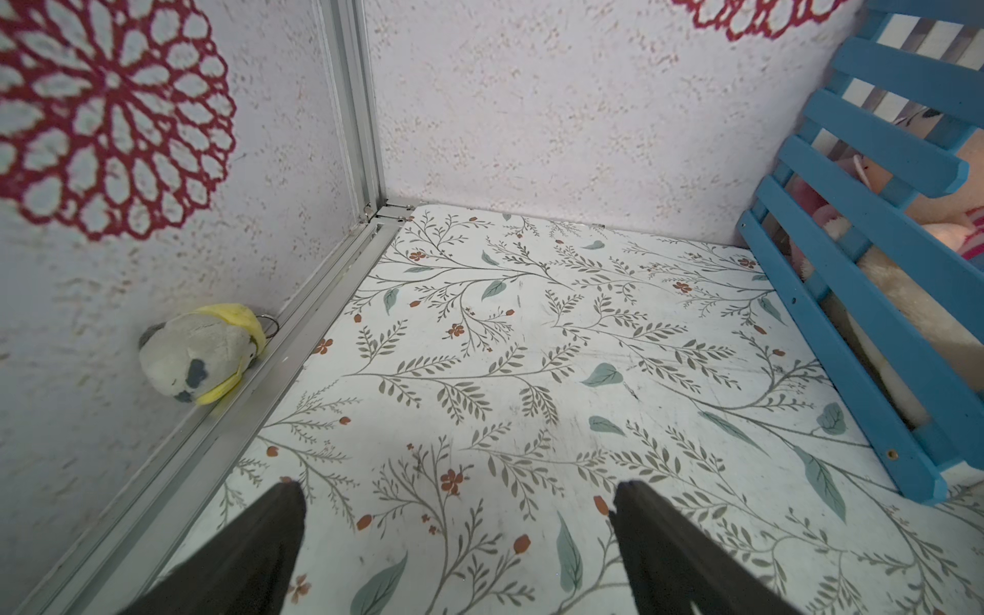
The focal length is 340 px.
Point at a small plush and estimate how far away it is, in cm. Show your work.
Position in the image: (200, 351)
Edges: (188, 313), (220, 396)
Size in the image = √((220 - 188)² + (396 - 313)²) = 89 px
Actual size ≈ 6.0 cm
Distance from the camera = focal length · actual size / size in the image = 340 · 6.0 / 89 = 22.9 cm
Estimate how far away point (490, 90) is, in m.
0.38
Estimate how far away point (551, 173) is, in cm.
41.3
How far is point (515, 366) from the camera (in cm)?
25.6
